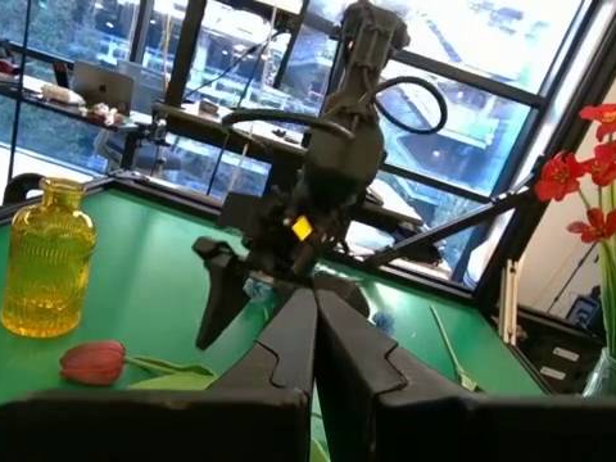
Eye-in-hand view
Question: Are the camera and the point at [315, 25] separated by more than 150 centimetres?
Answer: No.

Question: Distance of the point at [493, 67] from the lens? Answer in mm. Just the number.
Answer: 3429

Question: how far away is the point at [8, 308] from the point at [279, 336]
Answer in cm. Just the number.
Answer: 35.5

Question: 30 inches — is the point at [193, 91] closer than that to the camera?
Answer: No.

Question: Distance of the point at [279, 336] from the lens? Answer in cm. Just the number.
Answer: 7.6

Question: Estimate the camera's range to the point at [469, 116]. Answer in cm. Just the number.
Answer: 351.1

